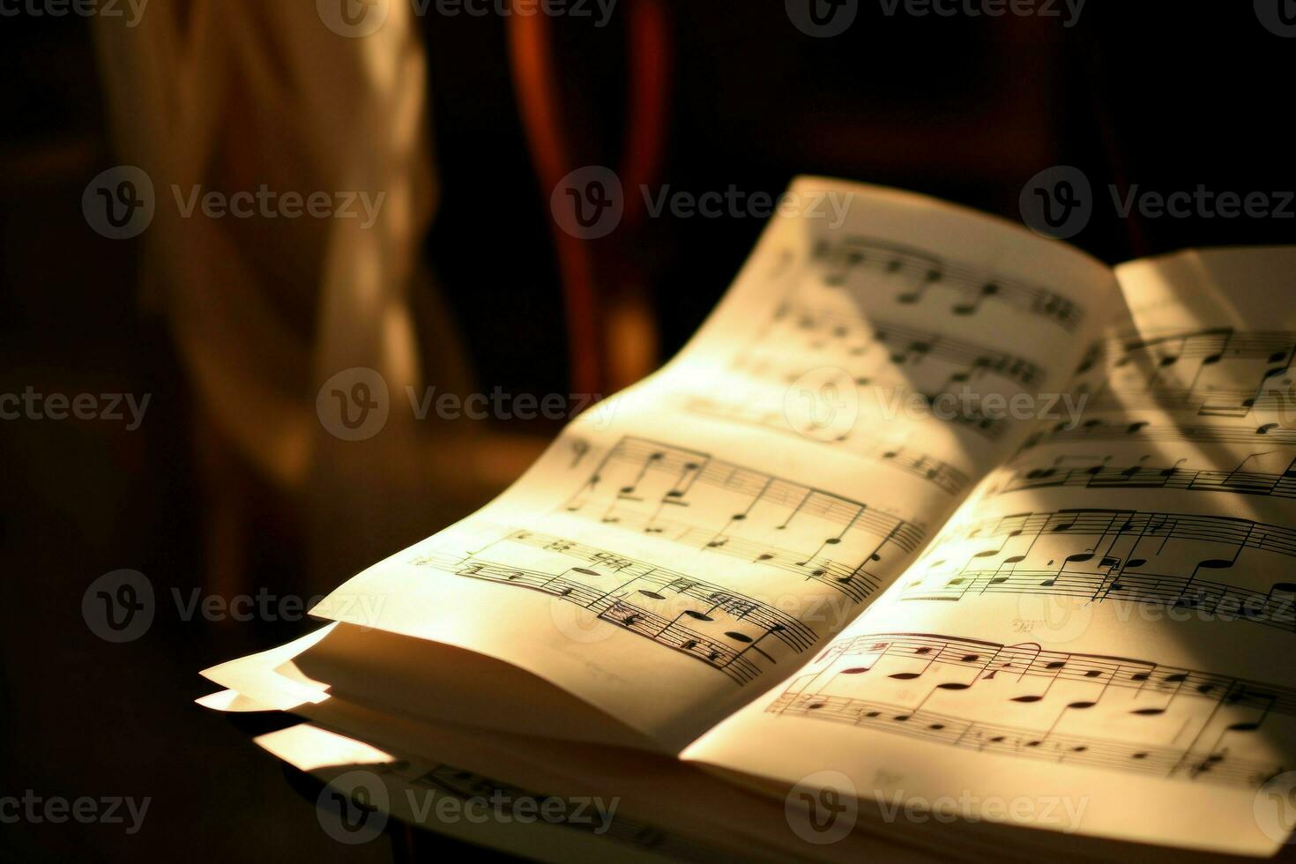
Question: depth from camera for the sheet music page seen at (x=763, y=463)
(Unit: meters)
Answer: ~0.638 m

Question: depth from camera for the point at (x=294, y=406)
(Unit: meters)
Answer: ~0.723 m

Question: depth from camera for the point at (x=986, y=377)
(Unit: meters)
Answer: ~0.679 m

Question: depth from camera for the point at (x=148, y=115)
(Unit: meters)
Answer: ~0.684 m

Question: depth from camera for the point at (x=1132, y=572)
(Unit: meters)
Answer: ~0.548 m

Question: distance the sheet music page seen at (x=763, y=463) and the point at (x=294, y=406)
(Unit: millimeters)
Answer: ~195 mm

